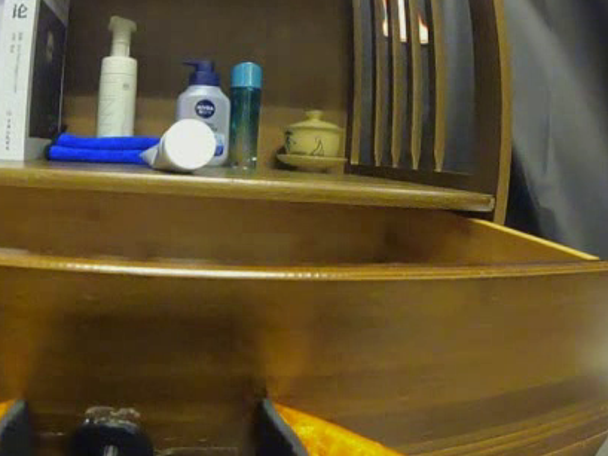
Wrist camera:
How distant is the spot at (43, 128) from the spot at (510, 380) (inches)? 19.6
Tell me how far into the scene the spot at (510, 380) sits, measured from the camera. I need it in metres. 0.176
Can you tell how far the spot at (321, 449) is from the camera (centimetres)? 12.0
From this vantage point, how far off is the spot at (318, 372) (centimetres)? 15.0
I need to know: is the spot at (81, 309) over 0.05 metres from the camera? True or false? True
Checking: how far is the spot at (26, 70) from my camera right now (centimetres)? 38.4
